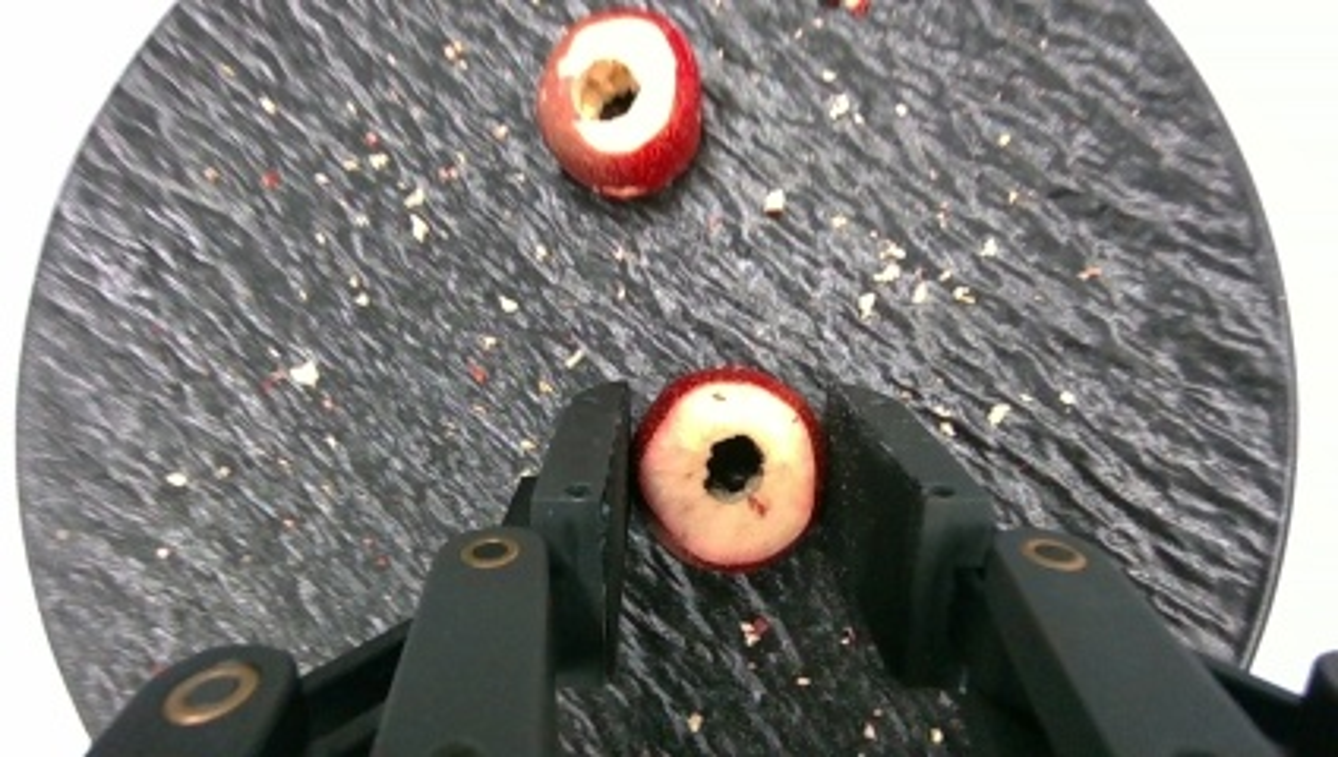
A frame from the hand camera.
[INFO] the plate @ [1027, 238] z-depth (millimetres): 112
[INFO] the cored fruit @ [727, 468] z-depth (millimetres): 88
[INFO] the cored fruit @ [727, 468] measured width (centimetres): 2
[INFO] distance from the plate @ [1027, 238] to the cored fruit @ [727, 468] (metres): 0.07
